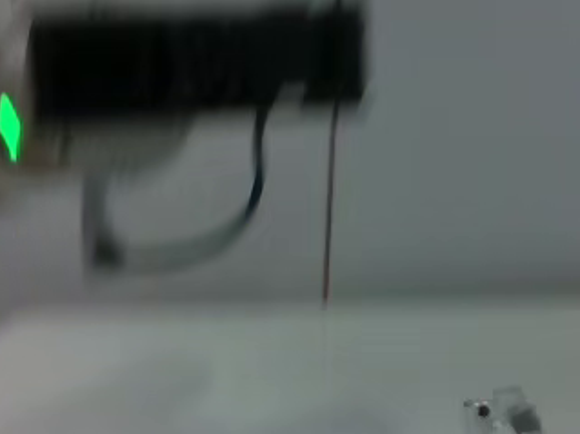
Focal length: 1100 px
Which has more distance from the camera: point (108, 405) or point (350, 247)? Format: JSON
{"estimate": "point (350, 247)"}
distance point (66, 280) and point (488, 209)
Measure in centimeters. Format: JSON
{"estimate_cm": 28}
Which sits in front relative to the camera, point (337, 311) or point (88, 407)? Format: JSON
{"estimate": "point (88, 407)"}
In this picture, how far from the camera is point (66, 280) (centimeters)? Format: JSON
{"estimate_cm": 71}
How far off is point (488, 149) from whoever took this picture (centimeters)? Format: JSON
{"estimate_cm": 71}
